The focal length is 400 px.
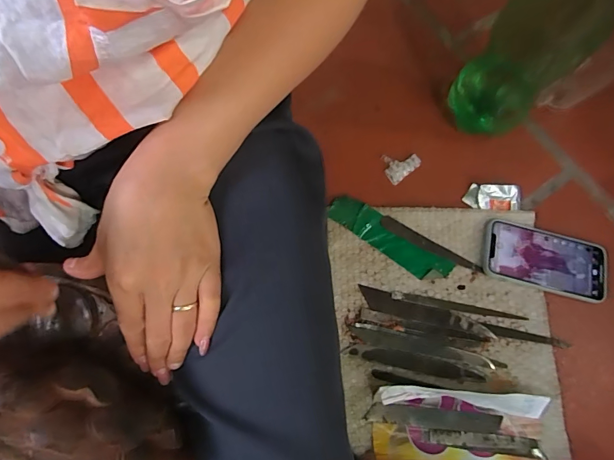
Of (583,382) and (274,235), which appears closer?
(274,235)

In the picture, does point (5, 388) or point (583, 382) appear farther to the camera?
point (583, 382)

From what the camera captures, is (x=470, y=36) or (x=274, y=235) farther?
(x=470, y=36)

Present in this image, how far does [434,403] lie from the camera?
44.8 centimetres

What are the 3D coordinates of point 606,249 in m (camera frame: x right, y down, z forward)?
(0.387, 0.027, 0.529)

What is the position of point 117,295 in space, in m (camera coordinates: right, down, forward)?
(-0.119, 0.042, 0.243)

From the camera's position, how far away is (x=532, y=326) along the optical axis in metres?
0.492

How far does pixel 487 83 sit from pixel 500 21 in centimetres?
9.0

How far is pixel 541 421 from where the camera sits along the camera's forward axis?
0.451m

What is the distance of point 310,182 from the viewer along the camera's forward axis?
1.091ft

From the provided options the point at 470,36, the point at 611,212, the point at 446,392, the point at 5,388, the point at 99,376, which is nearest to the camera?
the point at 5,388

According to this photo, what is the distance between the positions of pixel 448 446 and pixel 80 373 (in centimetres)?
39.2

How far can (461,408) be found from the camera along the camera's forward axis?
44.8 cm

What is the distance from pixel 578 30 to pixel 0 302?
0.555 m

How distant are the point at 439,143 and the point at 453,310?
0.239 m

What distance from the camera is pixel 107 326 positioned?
0.285 m

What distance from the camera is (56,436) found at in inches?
8.38

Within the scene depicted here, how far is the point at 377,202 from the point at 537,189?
0.741 ft

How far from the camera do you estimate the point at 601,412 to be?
47.0 centimetres

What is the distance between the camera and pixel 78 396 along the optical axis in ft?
0.746

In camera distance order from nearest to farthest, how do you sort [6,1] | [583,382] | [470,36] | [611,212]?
[6,1], [583,382], [611,212], [470,36]

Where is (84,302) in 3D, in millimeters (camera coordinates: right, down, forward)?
(-162, 53, 279)

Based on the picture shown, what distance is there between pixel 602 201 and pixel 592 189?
0.074 feet
